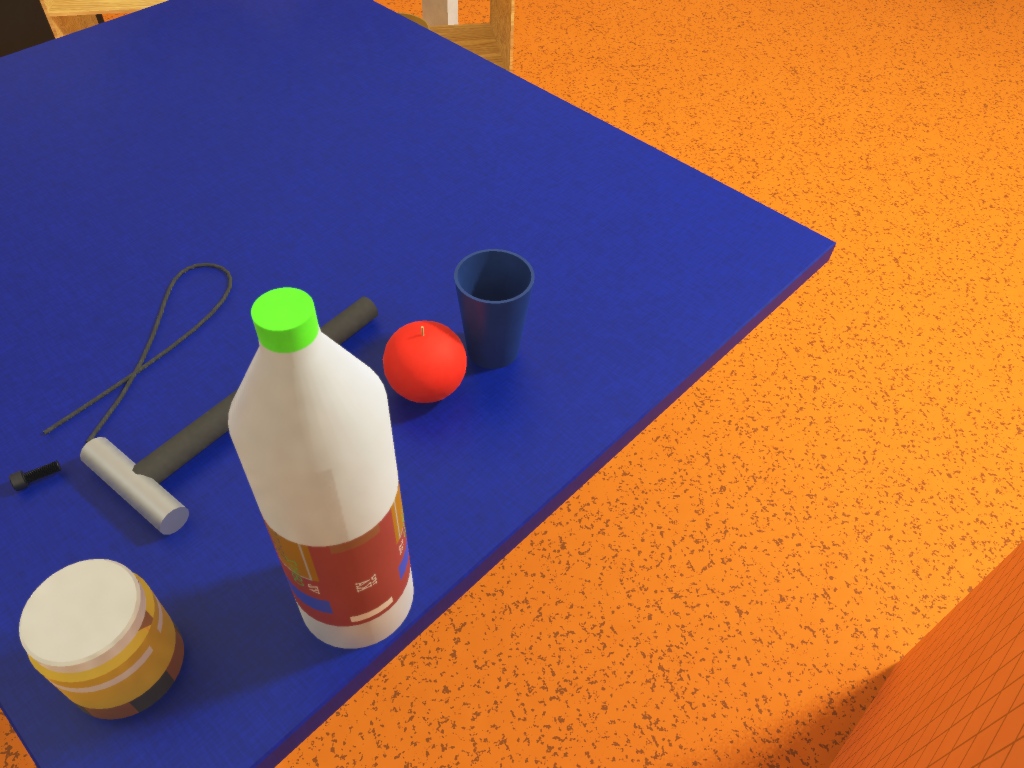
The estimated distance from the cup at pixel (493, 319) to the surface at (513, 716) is 73 centimeters.
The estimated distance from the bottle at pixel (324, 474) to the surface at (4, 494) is 41 centimeters.
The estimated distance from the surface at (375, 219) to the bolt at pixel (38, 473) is 44 centimeters.
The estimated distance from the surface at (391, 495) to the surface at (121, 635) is 19 centimeters.
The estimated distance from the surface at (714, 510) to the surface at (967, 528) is 45 centimeters.
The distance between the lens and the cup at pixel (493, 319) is 72 centimeters.
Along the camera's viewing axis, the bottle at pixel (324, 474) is 43 centimeters out.
